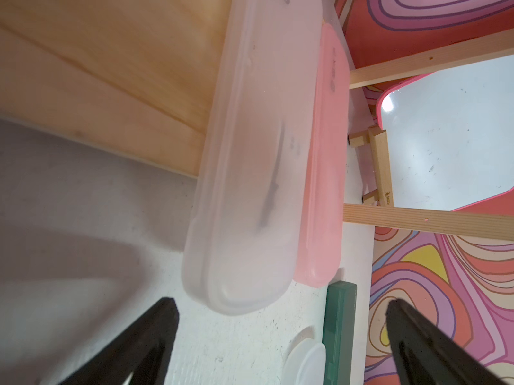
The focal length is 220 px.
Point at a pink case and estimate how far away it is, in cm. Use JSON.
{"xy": [318, 262], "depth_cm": 17.6}
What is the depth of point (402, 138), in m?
0.366
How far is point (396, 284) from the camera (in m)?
0.617
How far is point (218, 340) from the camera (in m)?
0.144
